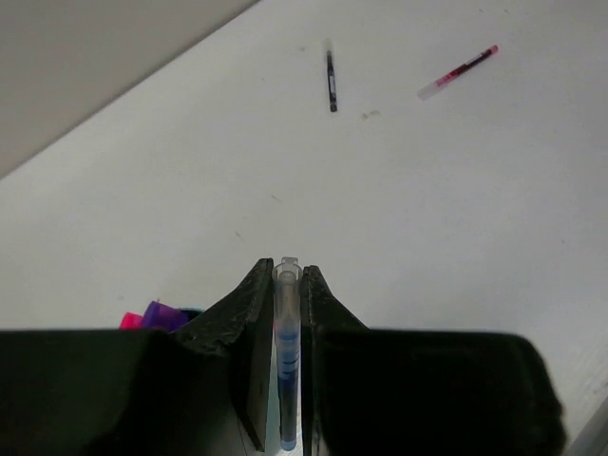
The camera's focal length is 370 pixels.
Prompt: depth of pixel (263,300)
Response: 10.5 centimetres

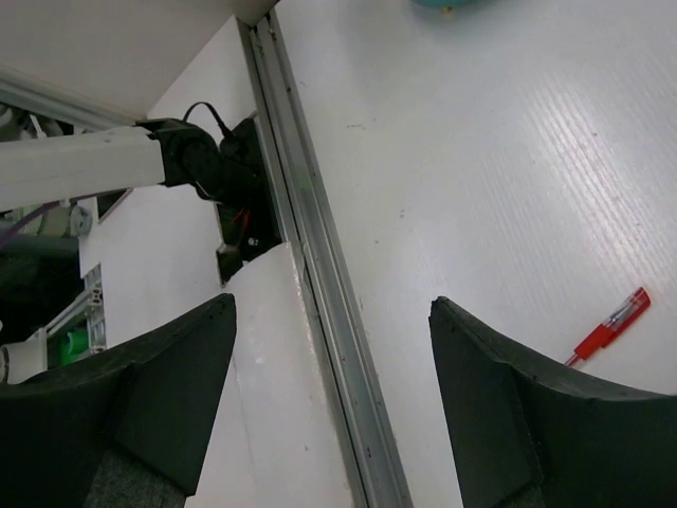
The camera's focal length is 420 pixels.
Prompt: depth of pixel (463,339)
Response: 10.5 centimetres

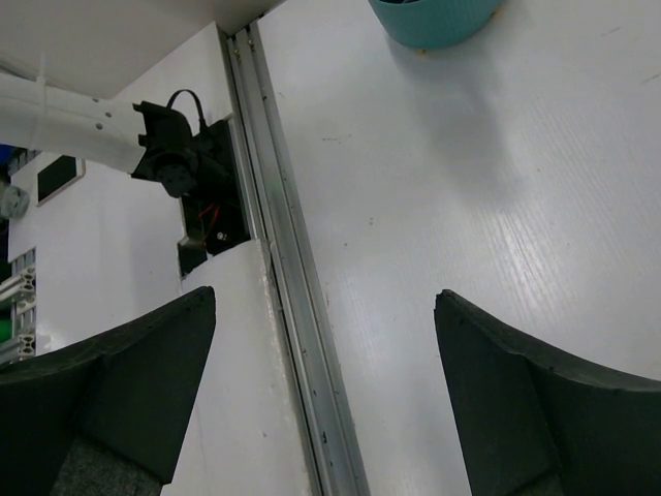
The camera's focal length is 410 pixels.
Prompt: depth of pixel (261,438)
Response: 46.4 centimetres

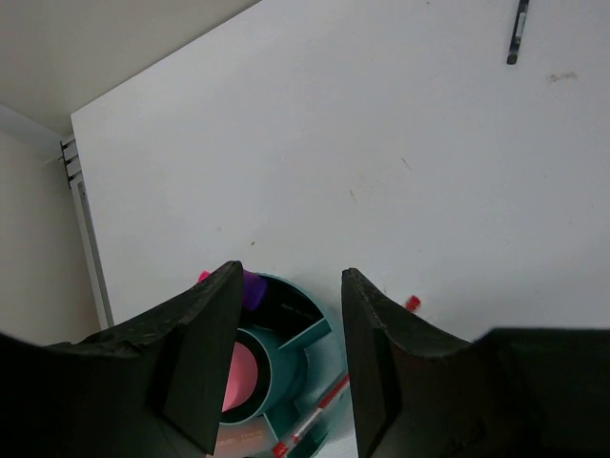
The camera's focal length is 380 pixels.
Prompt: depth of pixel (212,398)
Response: 10.8 centimetres

